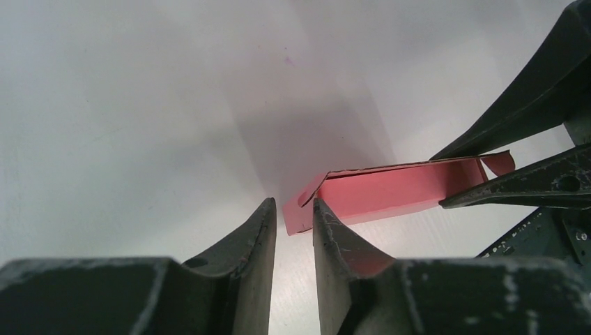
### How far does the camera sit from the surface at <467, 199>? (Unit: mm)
Close to 182 mm.

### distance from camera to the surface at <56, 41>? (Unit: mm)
Close to 212 mm.

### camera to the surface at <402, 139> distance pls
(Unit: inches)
That's 11.7 in.

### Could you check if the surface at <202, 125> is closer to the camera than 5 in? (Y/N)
N

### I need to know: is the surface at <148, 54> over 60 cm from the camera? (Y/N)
N

